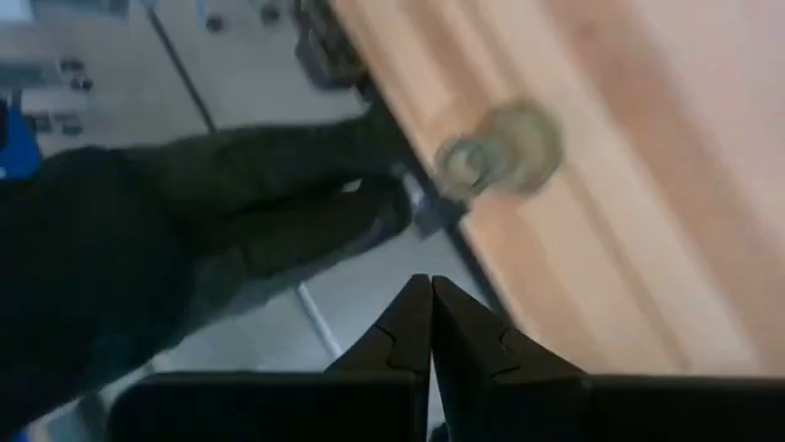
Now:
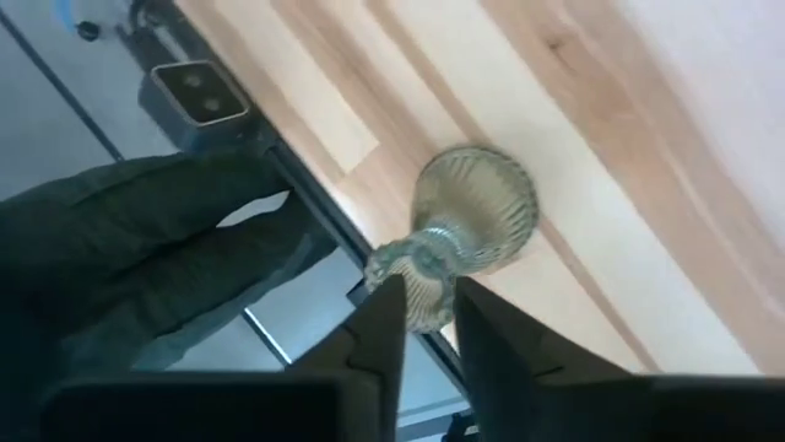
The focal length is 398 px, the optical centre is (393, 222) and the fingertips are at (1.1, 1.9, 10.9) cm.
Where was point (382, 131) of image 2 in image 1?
[457, 91]
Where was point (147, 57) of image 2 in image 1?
[305, 26]
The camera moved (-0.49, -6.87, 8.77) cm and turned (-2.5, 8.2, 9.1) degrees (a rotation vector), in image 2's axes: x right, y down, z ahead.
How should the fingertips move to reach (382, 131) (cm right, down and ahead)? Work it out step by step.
Same point in image 1: (457, 91)
Lens distortion: small
Without the rotation = (457, 91) rotated by (2.5, -8.2, -9.1) degrees = (377, 69)
Shift in y = 69 - 131 = -62 px
Pixels from centre = 69 - 222 = -153 px
Depth = (focal length * move down - pixels from centre * move ahead) / shift = (398 * (-6.87) - (-153) * 8.77) / (-62) = (-2734.26 - (-1341.81)) / (-62) = -1392.45 / (-62) = 22.5 cm
Right of the camera = (x - centre x) * depth / focal length = (382 - 393) * 22.5 / 398 = -0.6 cm
Down from the camera = (y - centre y) * depth / focal length = (131 - 222) * 22.5 / 398 = -5.1 cm
Offset = (right, down, depth) - fingertips = (-0.6, -5.1, 22.5) - (1.1, 1.9, 10.9) = (-1.7, -7.0, 11.6) cm
Between the fingers? no
